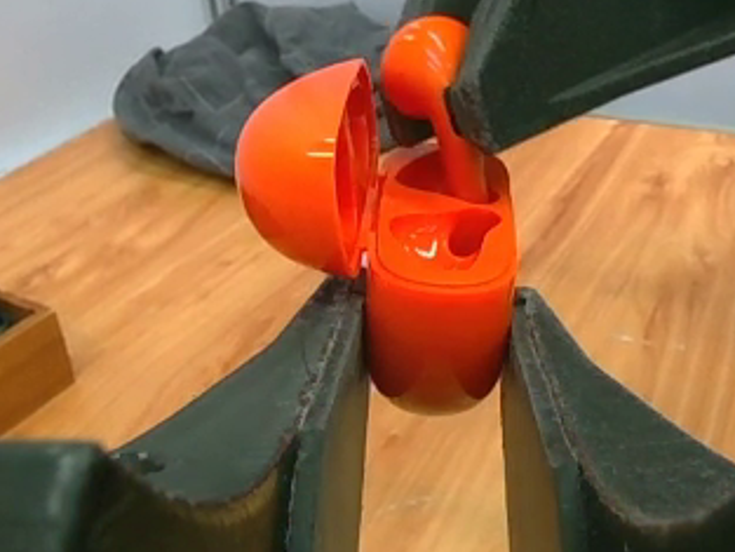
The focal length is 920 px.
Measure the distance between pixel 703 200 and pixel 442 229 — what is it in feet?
1.810

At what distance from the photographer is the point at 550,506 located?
0.242 feet

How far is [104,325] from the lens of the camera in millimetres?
575

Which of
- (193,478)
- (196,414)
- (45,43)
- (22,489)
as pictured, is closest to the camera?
(22,489)

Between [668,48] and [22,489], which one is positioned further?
[668,48]

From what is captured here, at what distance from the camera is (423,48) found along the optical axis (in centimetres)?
13.1

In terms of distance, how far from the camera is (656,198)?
63.4 centimetres

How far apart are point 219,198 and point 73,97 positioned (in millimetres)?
247

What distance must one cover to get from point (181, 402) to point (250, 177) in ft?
1.308

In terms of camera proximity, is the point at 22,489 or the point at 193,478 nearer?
the point at 22,489

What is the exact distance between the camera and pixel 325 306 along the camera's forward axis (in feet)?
0.426

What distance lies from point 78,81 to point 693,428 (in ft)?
2.129

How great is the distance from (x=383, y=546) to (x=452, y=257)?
12.16 inches

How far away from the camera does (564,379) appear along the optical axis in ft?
0.327

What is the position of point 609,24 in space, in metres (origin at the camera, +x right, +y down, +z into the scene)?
(0.036, -0.037, 0.131)

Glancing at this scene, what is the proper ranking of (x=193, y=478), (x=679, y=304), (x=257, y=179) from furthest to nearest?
(x=679, y=304) → (x=257, y=179) → (x=193, y=478)

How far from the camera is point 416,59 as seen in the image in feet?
0.430

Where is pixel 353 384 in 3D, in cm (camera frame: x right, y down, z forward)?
(-0.2, 1.3, 11.3)

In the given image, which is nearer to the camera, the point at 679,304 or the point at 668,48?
the point at 668,48

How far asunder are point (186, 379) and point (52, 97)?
42.5cm

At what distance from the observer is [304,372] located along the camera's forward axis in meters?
0.103

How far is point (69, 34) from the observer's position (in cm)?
83.7

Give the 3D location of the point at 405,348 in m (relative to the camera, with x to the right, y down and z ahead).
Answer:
(0.005, 0.009, 0.122)
